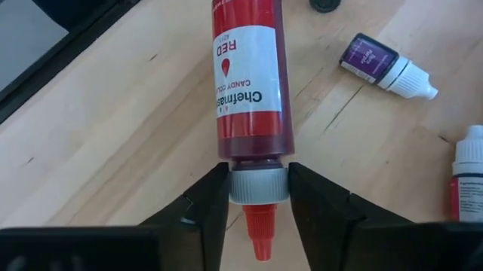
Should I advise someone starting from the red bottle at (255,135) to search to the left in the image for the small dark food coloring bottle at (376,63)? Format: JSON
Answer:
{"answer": "no"}
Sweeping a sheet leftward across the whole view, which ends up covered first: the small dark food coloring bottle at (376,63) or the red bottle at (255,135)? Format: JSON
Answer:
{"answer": "the small dark food coloring bottle"}
